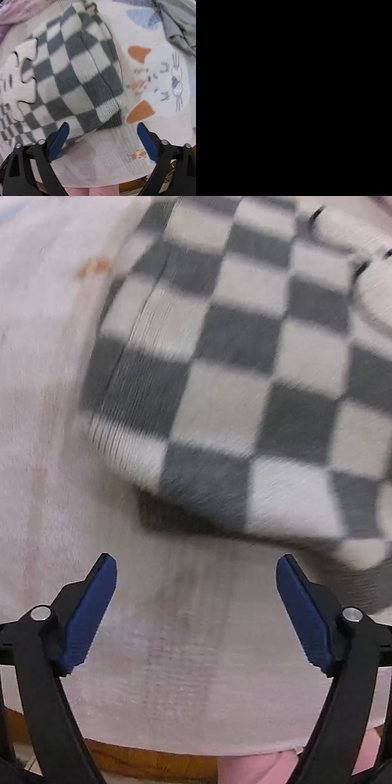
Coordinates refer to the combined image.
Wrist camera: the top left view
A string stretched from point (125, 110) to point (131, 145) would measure 9.0 centimetres.
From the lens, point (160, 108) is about 17.4 centimetres away.
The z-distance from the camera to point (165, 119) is 17.4 centimetres.
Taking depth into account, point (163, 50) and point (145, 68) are 7.3 centimetres apart.
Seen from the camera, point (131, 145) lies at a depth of 19.0 centimetres.
